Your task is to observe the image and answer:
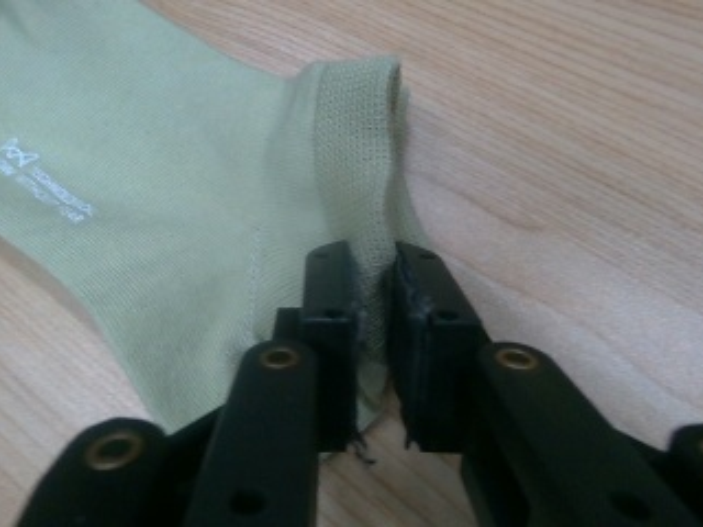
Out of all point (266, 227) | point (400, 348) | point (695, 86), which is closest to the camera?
point (400, 348)

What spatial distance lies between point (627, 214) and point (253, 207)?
0.09 m

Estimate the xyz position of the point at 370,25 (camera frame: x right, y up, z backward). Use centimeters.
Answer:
(0.5, 7.1, -14.2)

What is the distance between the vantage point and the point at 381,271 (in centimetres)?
9.3

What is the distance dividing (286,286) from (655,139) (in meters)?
0.10

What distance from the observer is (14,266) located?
4.75 inches

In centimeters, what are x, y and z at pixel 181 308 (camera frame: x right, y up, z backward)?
(-3.5, -0.9, -9.7)

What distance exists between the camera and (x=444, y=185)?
0.411ft

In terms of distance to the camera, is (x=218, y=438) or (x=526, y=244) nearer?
(x=218, y=438)

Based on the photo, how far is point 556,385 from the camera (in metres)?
0.07

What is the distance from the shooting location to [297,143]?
0.10 m

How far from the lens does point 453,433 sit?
79 mm

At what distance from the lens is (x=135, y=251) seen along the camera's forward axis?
0.10 meters

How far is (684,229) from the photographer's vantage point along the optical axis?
0.12 metres

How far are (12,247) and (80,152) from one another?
0.03m

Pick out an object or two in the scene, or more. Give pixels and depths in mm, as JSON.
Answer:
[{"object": "sock", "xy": [163, 165], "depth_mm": 119}]

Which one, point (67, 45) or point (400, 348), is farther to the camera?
point (67, 45)

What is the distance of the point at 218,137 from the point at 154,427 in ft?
0.27
